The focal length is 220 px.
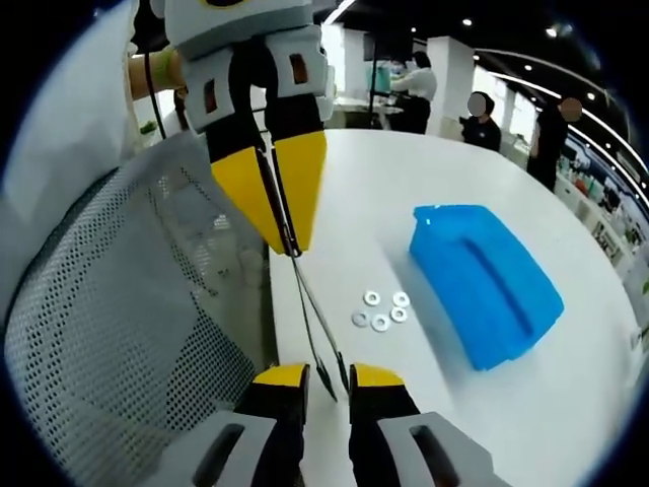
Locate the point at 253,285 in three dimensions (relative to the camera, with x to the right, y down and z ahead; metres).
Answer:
(-0.079, 0.027, 0.218)

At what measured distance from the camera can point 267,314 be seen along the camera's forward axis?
20.7 cm

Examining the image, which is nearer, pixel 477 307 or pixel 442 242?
pixel 477 307

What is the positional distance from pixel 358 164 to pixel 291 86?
1.211 ft

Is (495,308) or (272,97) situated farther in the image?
(495,308)

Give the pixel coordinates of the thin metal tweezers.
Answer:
[321,318]

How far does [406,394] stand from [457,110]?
13.601ft

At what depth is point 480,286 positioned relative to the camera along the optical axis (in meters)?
0.19

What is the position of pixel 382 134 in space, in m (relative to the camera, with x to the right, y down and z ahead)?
(0.198, -0.447, 0.652)

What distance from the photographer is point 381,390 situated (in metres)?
0.07

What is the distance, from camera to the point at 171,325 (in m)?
0.13

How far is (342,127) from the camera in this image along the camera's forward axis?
8.031 ft

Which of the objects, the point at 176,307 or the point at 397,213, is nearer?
the point at 176,307

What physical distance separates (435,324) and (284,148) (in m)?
0.18

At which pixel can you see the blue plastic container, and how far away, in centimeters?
(488, 284), 19.2 centimeters

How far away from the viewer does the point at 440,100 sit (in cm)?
248.3

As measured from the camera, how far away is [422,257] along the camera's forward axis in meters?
0.21

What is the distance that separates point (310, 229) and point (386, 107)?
7.464ft

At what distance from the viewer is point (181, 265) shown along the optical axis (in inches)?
6.44
